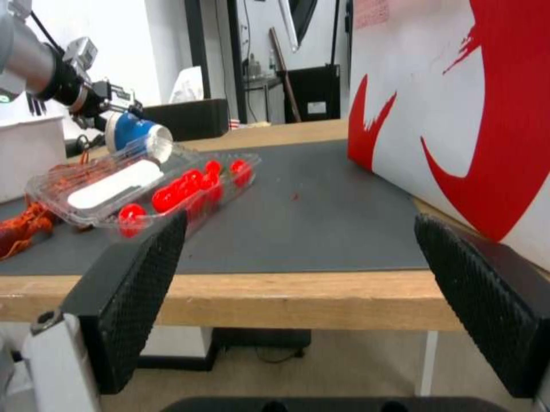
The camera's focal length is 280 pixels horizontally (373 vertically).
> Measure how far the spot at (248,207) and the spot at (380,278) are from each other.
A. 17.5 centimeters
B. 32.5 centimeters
A. 17.5 centimeters
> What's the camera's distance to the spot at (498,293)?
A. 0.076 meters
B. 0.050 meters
A. 0.076 meters
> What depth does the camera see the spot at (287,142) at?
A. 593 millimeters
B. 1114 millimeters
A. 593 millimeters
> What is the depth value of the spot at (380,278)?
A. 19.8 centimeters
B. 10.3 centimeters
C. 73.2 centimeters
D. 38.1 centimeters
A. 19.8 centimeters
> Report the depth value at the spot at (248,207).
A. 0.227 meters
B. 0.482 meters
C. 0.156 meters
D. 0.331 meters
D. 0.331 meters
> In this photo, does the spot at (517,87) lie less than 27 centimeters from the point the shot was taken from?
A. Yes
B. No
A. Yes
